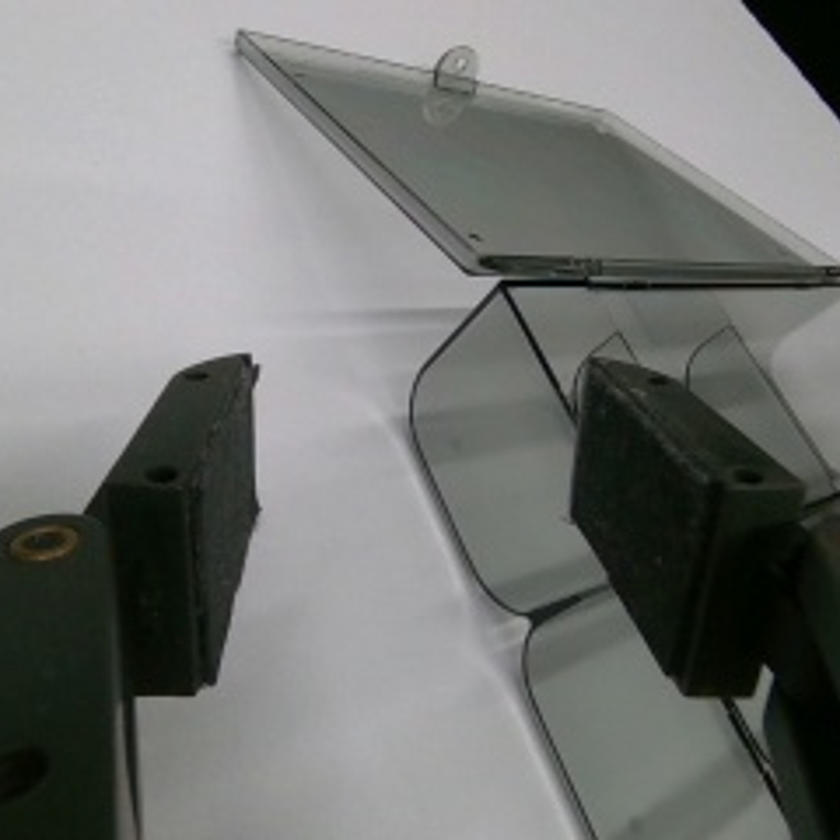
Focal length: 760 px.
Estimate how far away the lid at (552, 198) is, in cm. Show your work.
Real size ≈ 14.8 cm
Edges: (249, 62), (731, 279)
Apparent size = √((731 − 249)² + (279 − 62)²) = 529 px
Depth = focal length × real size / apparent size = 760 × 14.8 / 529 = 21.3 cm
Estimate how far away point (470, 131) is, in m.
0.25
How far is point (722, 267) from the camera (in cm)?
20.8
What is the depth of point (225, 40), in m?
0.23
